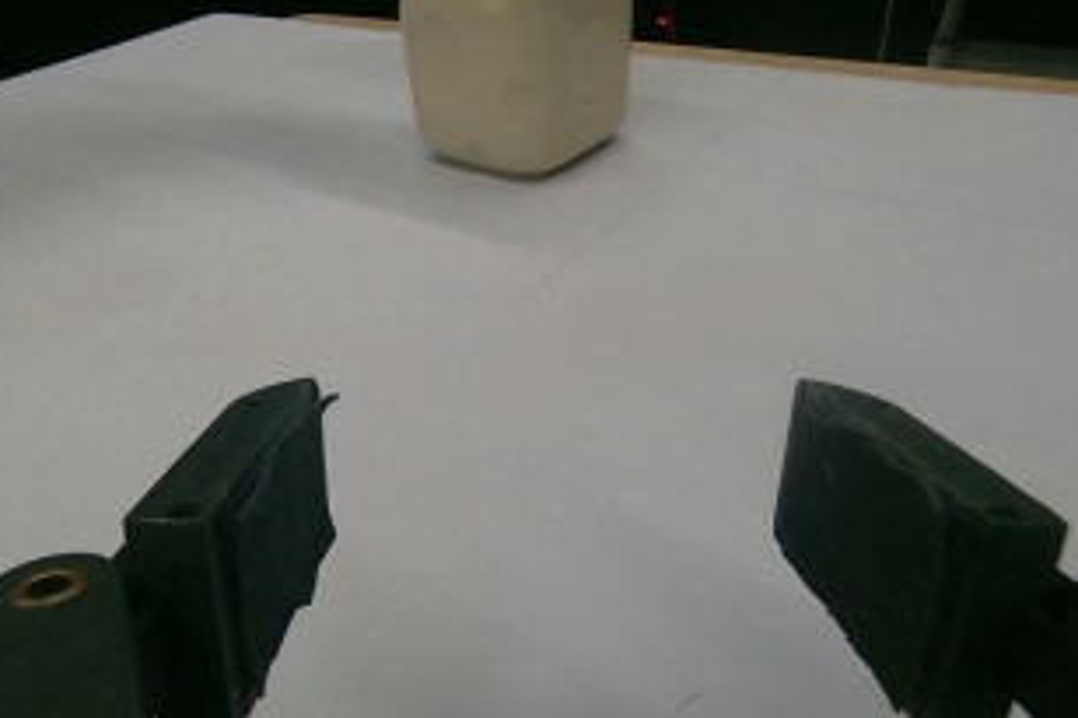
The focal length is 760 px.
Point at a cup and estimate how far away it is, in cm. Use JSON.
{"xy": [516, 78], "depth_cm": 29.9}
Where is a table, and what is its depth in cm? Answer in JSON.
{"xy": [540, 309], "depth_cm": 25.1}
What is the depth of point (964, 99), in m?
0.367
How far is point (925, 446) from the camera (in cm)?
8.1
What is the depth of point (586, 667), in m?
0.150
